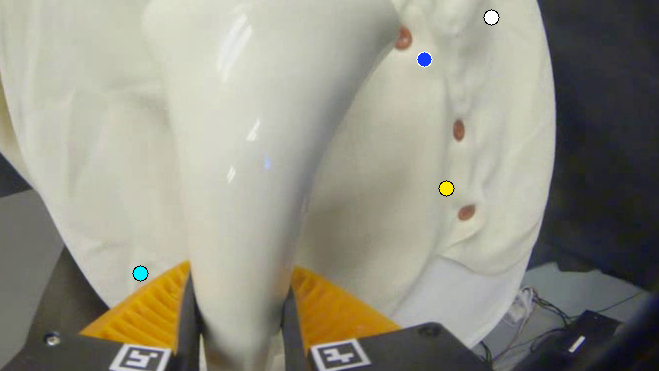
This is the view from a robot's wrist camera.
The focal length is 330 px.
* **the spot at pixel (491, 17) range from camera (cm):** 19.5
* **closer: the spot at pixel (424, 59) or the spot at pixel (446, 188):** spot at pixel (424, 59)
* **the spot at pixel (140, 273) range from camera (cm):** 16.6
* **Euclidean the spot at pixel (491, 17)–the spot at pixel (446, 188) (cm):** 15.0
